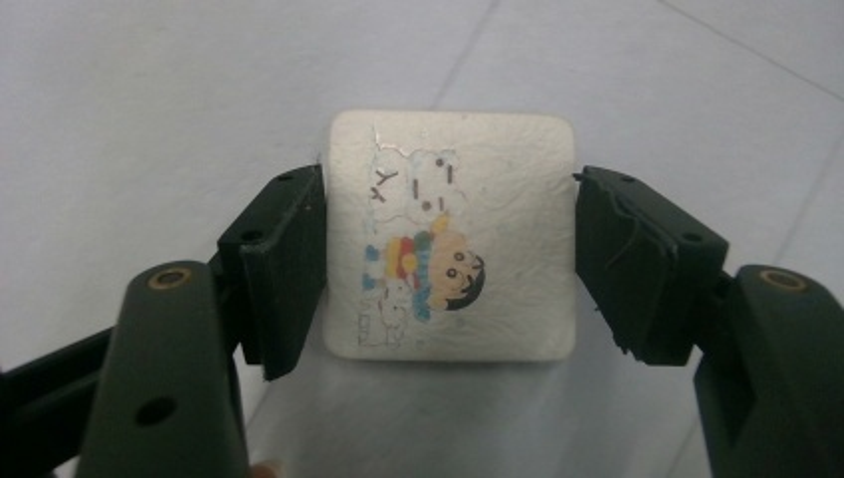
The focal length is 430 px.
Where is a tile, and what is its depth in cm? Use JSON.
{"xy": [793, 30], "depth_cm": 10.8}
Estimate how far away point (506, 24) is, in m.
0.106
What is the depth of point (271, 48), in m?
0.105
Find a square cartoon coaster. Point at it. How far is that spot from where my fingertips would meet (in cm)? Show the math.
Where the fingertips would meet: pixel (441, 220), depth ≈ 10.8 cm
Square cartoon coaster: pixel (452, 188), depth ≈ 8.9 cm
Forward = object depth - fingertip depth = 8.9 - 10.8 = -1.9 cm
Right of the fingertips ≈ 0.2 cm
Down from the fingertips ≈ -0.6 cm
Total distance = √(forward² + right² + down²) = √((-1.9)² + 0.2² + (-0.6)²) = 2.0 cm
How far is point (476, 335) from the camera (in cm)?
9.0
